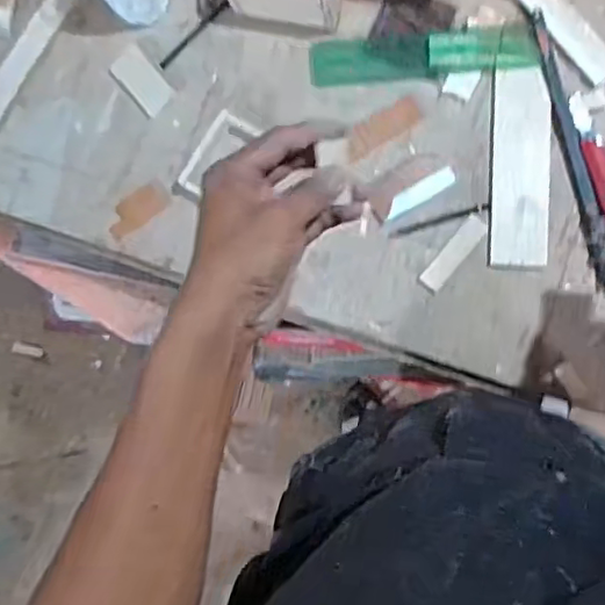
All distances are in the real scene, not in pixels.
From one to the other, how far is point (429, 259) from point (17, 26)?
0.498 meters

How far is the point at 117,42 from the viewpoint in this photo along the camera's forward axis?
2.481 feet

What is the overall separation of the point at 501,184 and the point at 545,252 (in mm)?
89

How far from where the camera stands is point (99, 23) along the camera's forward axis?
0.757m

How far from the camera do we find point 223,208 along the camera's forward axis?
387mm

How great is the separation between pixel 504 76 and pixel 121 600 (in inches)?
23.55

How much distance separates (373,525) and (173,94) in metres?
0.560

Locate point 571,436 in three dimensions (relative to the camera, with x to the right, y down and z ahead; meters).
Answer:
(0.216, 0.106, 0.490)

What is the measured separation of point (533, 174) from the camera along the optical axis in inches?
26.47

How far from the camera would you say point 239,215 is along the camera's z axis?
388 millimetres

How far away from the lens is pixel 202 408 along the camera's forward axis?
0.393 metres

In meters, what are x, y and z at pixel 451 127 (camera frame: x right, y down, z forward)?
(0.167, -0.193, 0.697)

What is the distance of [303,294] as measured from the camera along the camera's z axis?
0.704 m

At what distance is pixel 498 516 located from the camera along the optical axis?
0.337m

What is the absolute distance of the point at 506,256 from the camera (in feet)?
2.215

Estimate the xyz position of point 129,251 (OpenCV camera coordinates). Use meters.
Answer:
(-0.172, -0.056, 0.767)
